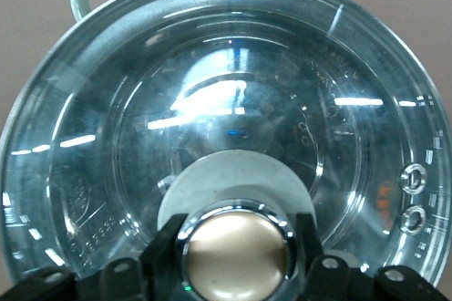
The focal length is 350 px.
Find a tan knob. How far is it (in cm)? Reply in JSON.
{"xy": [237, 250], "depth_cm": 13.0}
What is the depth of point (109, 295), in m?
0.10
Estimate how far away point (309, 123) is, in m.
0.21
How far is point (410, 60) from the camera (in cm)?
18.0
